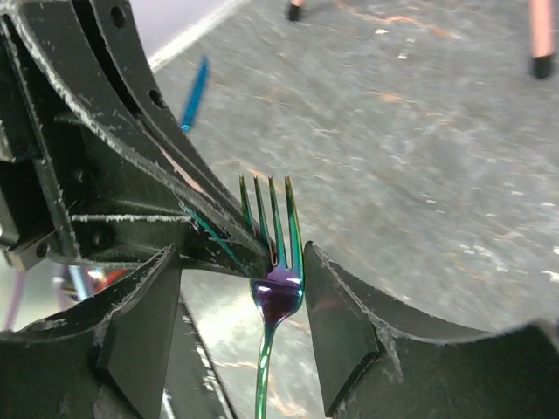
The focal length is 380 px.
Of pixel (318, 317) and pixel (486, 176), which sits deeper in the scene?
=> pixel (486, 176)
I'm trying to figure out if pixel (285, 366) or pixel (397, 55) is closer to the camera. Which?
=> pixel (285, 366)
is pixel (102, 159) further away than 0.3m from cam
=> Nope.
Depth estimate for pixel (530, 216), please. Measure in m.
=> 0.381
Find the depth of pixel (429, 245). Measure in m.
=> 0.394
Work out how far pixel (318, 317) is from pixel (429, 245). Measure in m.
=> 0.303
